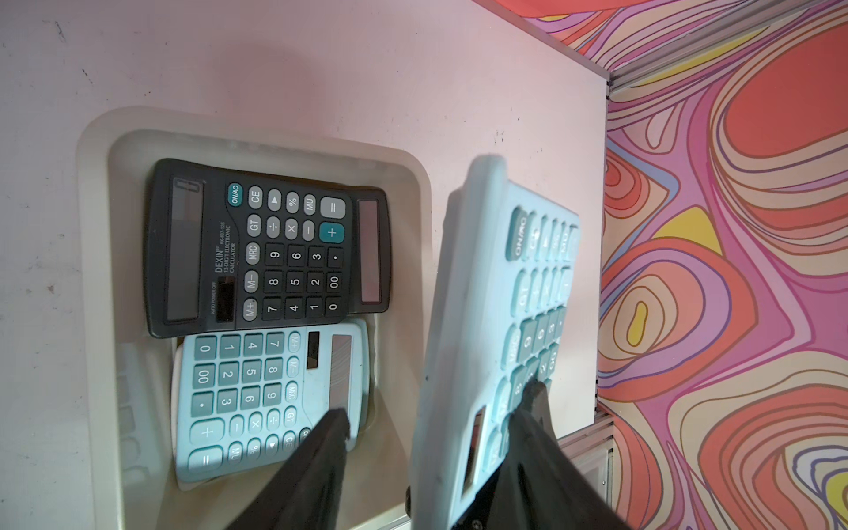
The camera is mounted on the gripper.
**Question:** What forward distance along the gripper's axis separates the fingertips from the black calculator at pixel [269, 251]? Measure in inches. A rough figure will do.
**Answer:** 7 in

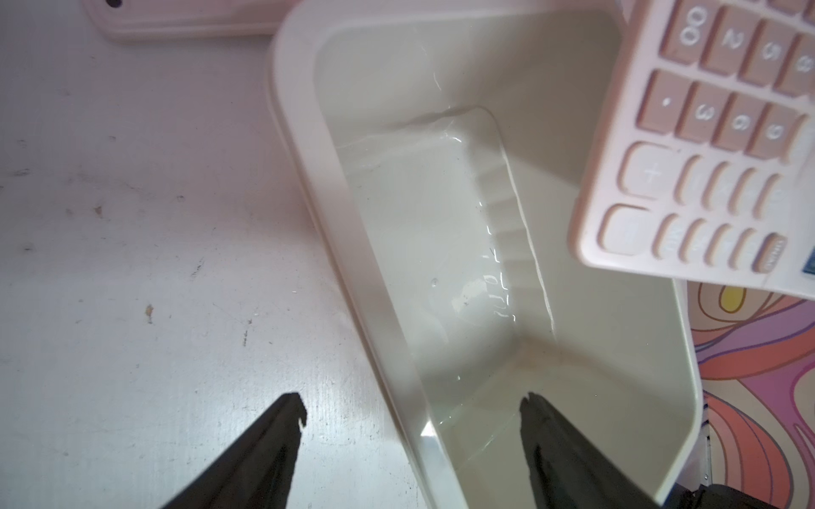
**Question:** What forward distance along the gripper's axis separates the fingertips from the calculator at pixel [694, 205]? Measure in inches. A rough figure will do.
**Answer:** 2 in

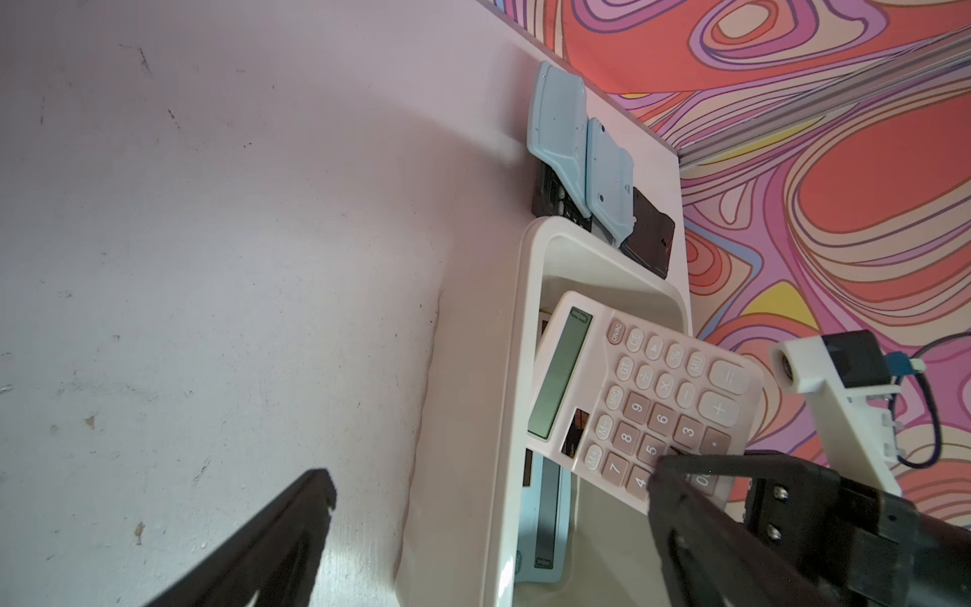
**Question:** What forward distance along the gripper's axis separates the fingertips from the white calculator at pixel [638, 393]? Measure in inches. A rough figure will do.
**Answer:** 5 in

